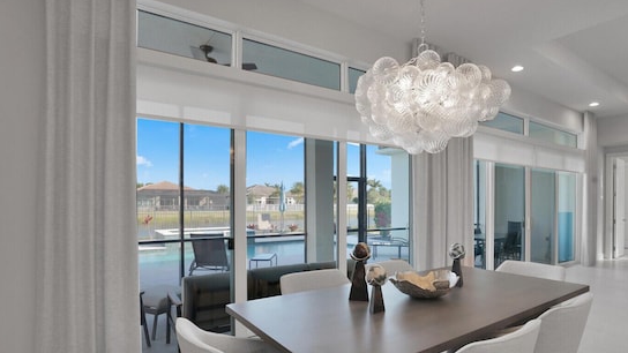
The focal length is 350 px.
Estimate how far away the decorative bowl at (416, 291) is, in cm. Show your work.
Edge pixels: (392, 284), (459, 277)
Real span ≈ 36.9 cm
Apparent span = √((459 − 392)² + (284 − 277)²) = 67 px
Depth = focal length × real span ÷ apparent span = 350 × 36.9 ÷ 67 = 192.8 cm
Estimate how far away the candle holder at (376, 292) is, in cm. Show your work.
Edge pixels: (376, 264), (376, 313)
Real span ≈ 24.0 cm
Apparent span = 313 − 264 = 49 px
Depth = focal length × real span ÷ apparent span = 350 × 24.0 ÷ 49 = 171.4 cm
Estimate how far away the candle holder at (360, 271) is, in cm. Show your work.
Edge pixels: (360, 242), (358, 301)
Real span ≈ 33.4 cm
Apparent span = √((360 − 358)² + (301 − 242)²) = 59 px
Depth = focal length × real span ÷ apparent span = 350 × 33.4 ÷ 59 = 198.1 cm
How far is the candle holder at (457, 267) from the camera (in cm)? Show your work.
Edge pixels: (457, 242), (457, 286)
Real span ≈ 28.9 cm
Apparent span = 286 − 242 = 44 px
Depth = focal length × real span ÷ apparent span = 350 × 28.9 ÷ 44 = 229.9 cm
